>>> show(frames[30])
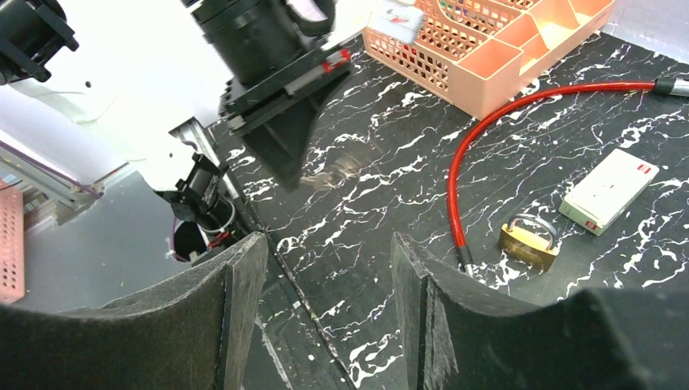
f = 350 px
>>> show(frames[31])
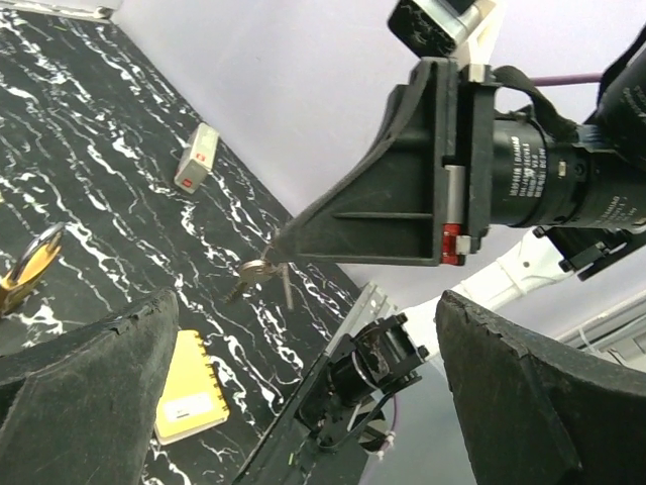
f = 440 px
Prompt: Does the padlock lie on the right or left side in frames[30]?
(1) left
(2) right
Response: 2

